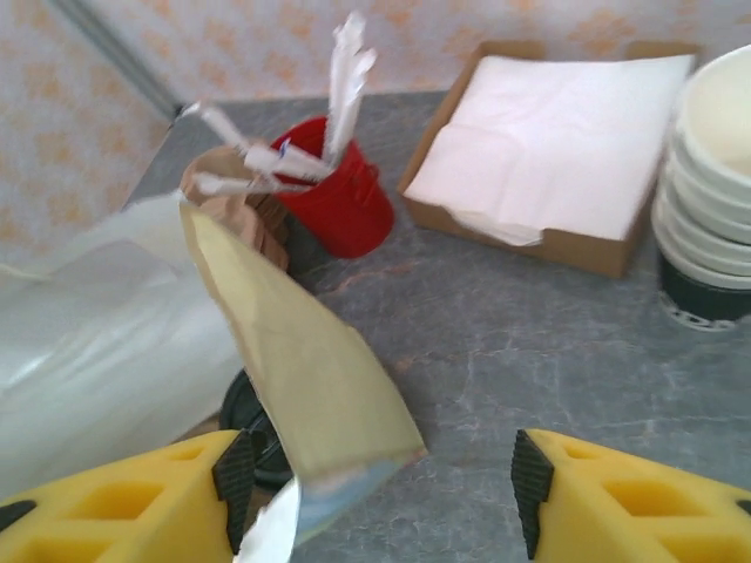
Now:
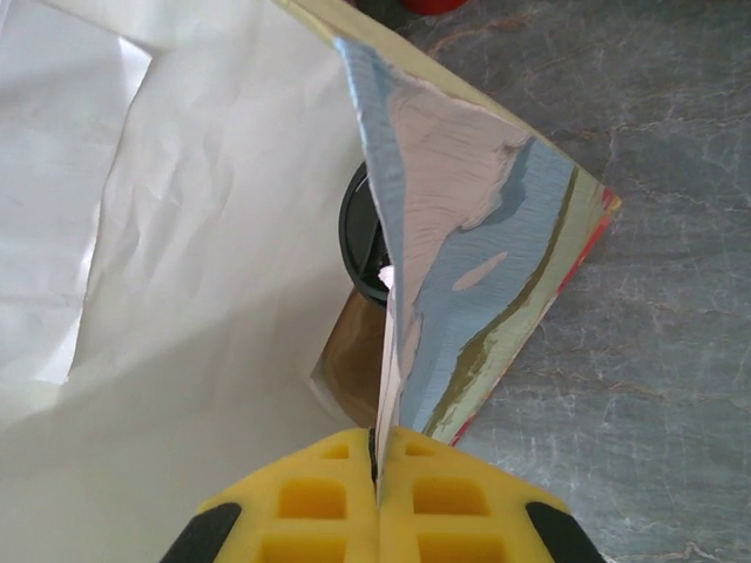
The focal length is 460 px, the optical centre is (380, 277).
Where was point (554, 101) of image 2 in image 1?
[428, 329]
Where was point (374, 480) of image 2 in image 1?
on the gripper
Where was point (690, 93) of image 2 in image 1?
[522, 330]
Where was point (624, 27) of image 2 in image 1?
[476, 279]
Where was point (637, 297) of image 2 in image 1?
[492, 500]
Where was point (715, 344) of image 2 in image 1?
hidden
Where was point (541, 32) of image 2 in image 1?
[420, 277]
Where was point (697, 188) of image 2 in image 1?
[532, 404]
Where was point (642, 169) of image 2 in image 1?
[492, 387]
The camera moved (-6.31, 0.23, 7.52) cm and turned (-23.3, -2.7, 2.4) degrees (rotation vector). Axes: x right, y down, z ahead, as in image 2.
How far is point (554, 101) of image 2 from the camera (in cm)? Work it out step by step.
Match in image 1: (428, 329)
Lens distortion: small
With the camera's turn undone = (428, 329) rotated by (23.3, 2.7, -2.4) degrees = (451, 135)
Disparity in x = 451 - 554 = -103 px
Pixels from centre = 451 - 380 = 71 px
Depth = (focal length * move right - pixels from centre * move ahead) / disparity = (460 * (-6.31) - 71 * 7.52) / (-103) = (-2902.6 - 533.92) / (-103) = -3436.52 / (-103) = 33.4 cm
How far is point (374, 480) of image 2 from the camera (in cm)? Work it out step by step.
Match in image 1: it moves with the camera, so can't triangulate
Estimated depth ≈ 7.1 cm
